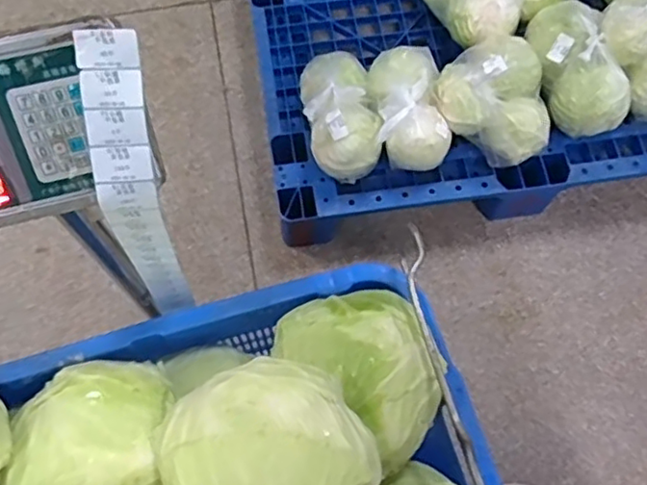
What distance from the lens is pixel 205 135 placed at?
1.395 metres

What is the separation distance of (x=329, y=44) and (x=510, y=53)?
0.383 meters

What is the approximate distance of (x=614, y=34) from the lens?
1.114 metres

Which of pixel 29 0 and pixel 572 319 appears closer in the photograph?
pixel 572 319

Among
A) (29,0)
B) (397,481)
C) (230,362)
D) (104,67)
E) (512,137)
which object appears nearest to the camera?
(104,67)

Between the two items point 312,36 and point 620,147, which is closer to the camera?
point 620,147

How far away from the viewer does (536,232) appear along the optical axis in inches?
51.16

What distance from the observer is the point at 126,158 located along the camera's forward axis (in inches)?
21.31

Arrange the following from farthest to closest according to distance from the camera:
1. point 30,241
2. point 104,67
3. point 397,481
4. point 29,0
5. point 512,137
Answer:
point 29,0
point 30,241
point 512,137
point 397,481
point 104,67

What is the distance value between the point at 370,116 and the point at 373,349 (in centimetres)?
56.8

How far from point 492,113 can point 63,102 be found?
30.85 inches

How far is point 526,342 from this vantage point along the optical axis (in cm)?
122.4

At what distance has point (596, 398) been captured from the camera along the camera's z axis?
3.875 feet

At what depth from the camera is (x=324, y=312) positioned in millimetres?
685

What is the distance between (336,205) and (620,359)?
62.1 centimetres

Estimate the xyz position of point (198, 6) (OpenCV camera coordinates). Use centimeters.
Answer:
(-30.7, -58.3, 154.0)

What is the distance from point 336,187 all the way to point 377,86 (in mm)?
201

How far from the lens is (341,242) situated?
128.8 cm

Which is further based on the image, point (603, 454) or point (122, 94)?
point (603, 454)

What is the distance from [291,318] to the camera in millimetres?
698

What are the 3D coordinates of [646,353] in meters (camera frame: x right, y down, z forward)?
(0.620, 0.213, 1.204)

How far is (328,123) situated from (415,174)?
0.693 feet

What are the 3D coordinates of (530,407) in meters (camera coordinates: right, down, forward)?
(0.387, 0.310, 1.177)
